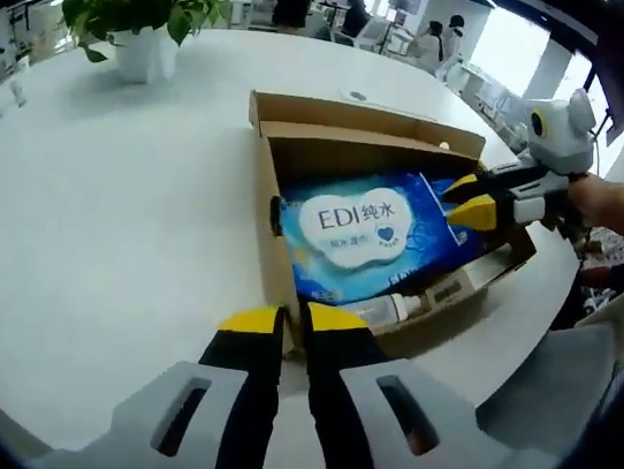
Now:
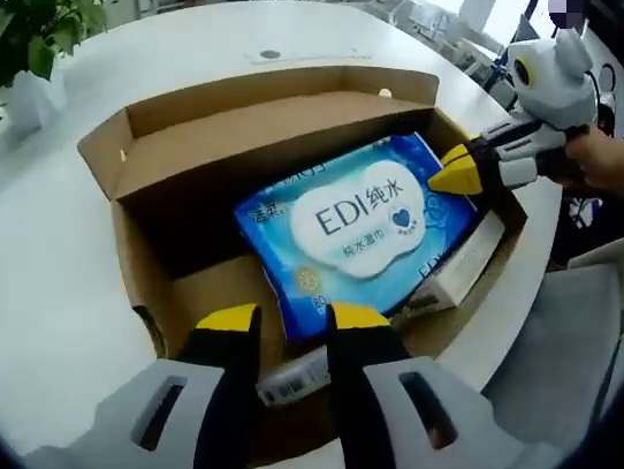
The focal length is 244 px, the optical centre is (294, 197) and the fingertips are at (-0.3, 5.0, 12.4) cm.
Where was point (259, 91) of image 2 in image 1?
[352, 119]
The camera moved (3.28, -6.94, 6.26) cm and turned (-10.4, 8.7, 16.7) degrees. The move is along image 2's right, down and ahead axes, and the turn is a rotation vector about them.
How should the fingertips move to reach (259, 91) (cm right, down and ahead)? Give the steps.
Same point in image 1: (352, 119)
Lens distortion: small
Without the rotation = (352, 119) rotated by (10.4, -8.7, -16.7) degrees = (285, 60)
Disparity in y = 60 − 91 = -31 px
Pixels from centre = 60 − 197 = -137 px
Depth = (focal length × move down − pixels from centre × move ahead) ÷ disparity = (244 × (-6.94) − (-137) × 6.26) ÷ (-31) = (-1693.36 − (-857.62)) ÷ (-31) = -835.74 ÷ (-31) = 27.0 cm
Right of the camera ≈ -4.1 cm
Down from the camera ≈ -12.6 cm
From the fingertips = (right, down, depth) − fingertips = (-4.1, -12.6, 27.0) − (-0.3, 5.0, 12.4) = (-3.8, -17.6, 14.6) cm
If I closed now, would that point be between the fingertips? no
